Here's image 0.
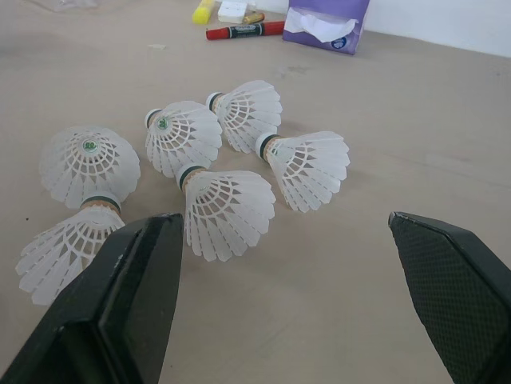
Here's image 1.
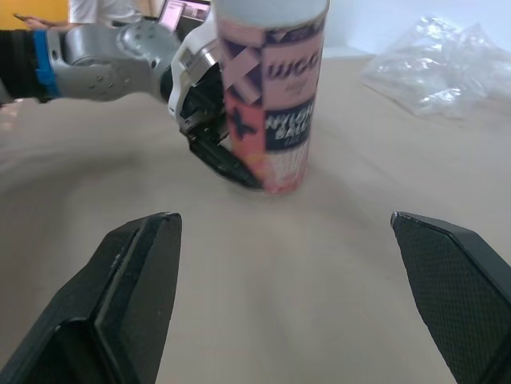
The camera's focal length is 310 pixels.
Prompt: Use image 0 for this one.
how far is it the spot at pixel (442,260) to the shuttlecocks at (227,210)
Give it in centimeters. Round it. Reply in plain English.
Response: About 14 cm apart.

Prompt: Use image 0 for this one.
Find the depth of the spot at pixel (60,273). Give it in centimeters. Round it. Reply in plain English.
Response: Maybe 16 cm.

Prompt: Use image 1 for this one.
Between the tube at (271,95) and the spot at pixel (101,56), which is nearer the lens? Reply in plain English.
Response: The tube at (271,95), by the look of it.

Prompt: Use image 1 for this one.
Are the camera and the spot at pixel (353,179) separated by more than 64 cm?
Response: nope

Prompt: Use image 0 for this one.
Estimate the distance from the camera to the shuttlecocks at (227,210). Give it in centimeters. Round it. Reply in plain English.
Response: Estimated at 20 cm.

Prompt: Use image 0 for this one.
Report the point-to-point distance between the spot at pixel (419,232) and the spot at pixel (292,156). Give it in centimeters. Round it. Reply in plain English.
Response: roughly 16 cm

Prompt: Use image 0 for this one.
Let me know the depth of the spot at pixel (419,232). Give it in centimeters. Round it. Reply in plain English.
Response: Close to 9 cm.

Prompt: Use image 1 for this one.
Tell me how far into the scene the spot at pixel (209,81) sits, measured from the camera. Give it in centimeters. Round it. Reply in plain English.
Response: It's about 24 cm away.

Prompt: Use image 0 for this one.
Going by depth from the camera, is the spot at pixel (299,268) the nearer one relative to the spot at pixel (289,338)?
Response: nope

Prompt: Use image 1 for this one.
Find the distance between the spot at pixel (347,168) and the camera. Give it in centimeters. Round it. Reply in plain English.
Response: That's 31 cm.

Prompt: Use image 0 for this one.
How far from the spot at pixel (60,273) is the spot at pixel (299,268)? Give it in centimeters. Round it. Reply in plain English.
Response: approx 13 cm

